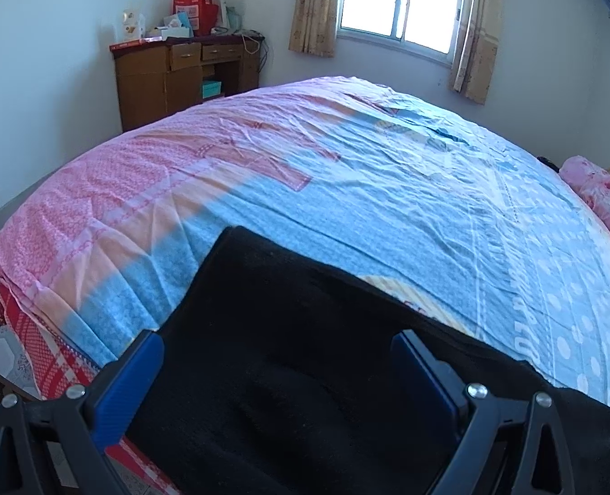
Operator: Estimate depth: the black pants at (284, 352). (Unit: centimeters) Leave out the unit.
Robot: 13.0
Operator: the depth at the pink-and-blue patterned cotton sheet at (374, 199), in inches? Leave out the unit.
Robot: 12.2
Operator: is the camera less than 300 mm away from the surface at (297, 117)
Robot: no
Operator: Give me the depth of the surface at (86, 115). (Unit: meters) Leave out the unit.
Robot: 1.256
